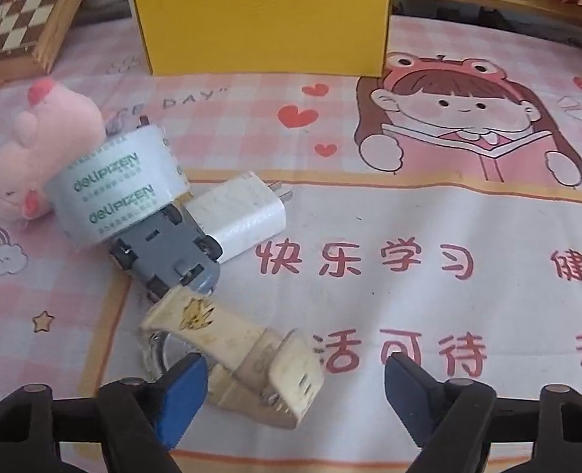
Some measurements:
Which has more distance from the camera: the worktop at [486, 229] or the box at [265, 21]?
Answer: The box is further.
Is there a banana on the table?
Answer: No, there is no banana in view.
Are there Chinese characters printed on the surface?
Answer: Yes, Chinese characters are printed on it.
From this vantage point, how far off is the point at [75, 76]?
Answer: About 457 mm.
Is it the point at [426, 367] or the point at [321, 182] that's closer to the camera?
Answer: That's the point at [426, 367].
Which one is more in the foreground, the spot at [230, 360] or the point at [242, 30]?
Answer: Closer: the spot at [230, 360]
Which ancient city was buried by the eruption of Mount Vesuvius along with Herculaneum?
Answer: Pompeii was buried by the eruption in AD 79.
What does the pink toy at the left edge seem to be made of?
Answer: Soft plush fabric
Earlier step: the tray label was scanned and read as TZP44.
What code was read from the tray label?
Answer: TZP44
